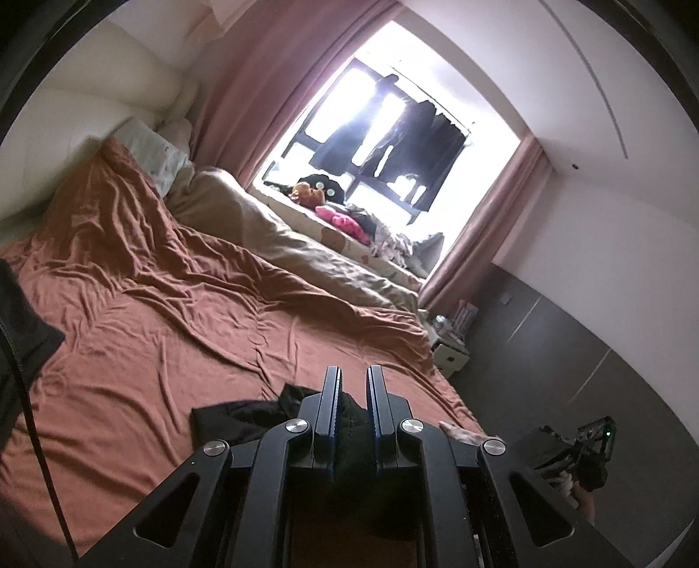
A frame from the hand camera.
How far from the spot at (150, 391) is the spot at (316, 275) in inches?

Straight line: 35.4 inches.

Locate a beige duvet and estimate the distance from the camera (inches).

(306, 249), 48.6 inches

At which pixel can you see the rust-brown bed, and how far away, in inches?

(175, 314), 21.2 inches

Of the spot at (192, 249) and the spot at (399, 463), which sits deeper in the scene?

It's the spot at (192, 249).

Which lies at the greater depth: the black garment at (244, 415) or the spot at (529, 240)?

The spot at (529, 240) is further.

